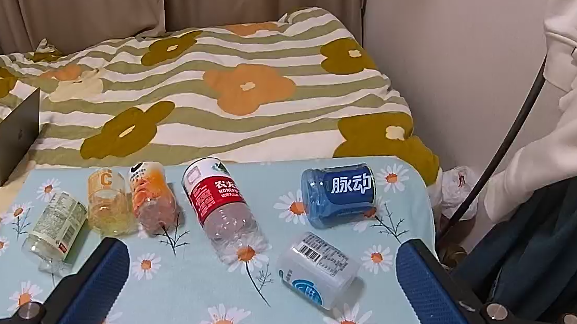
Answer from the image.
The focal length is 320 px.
Q: What's the biggest dimension of the red-label cup at [223, 207]? No need to be exact. Use a full sentence.
A: Judging from the image, the red-label cup at [223, 207] is about 133 millimeters long.
Q: Planning a pinch grasp: is the thing at [338, 196] narrower than the 200 millimeters finger gap? Yes or no?
A: yes
Q: Does the red-label cup at [223, 207] measure less than 110 millimeters from side to side? Yes or no?
A: yes
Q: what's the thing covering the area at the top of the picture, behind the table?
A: it's a bed cover with wavy green and white stripes and big flowers.
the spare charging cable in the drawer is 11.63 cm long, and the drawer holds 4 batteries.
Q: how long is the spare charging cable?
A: the spare charging cable is 11.63 cm long.
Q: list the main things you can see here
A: plastic bottles, floral tablecloth, bed, part of a laptop, gripper jaws, part of a person
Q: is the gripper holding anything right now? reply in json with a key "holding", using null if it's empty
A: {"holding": null}
